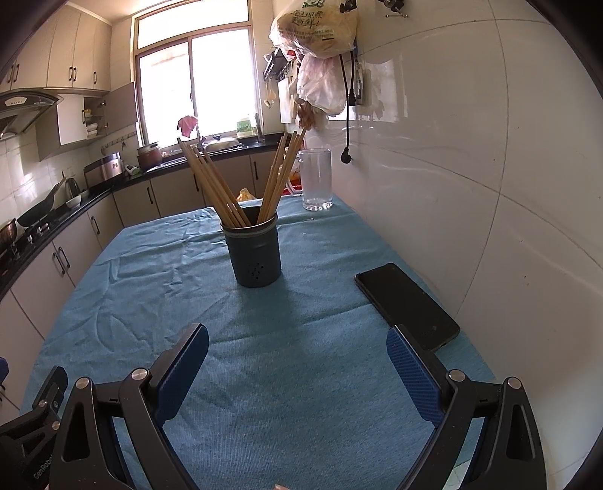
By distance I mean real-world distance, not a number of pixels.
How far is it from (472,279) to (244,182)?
4.803ft

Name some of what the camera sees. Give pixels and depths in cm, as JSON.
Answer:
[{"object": "dark holder", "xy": [256, 252], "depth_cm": 30.9}, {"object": "black phone", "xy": [407, 305], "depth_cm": 27.3}]

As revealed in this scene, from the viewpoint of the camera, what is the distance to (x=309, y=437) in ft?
0.529

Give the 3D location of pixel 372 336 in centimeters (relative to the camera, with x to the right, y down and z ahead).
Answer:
(8.8, 8.8, 25.2)

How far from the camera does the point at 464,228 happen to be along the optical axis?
0.337 metres

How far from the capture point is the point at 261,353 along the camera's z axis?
0.244 meters

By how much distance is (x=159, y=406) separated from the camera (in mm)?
58

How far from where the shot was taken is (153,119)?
1.547 metres

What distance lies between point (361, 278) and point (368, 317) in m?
0.071

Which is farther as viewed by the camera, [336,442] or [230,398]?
[230,398]

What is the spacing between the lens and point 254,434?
0.165 metres

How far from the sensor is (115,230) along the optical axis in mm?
1303

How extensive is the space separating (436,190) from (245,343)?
0.439 meters

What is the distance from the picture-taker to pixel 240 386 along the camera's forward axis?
0.682ft

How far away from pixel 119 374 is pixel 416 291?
416 mm

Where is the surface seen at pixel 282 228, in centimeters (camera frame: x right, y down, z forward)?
(-3.1, -7.0, 49.8)

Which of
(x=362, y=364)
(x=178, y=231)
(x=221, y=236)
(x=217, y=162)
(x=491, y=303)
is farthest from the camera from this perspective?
(x=217, y=162)

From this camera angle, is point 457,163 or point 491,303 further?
point 457,163
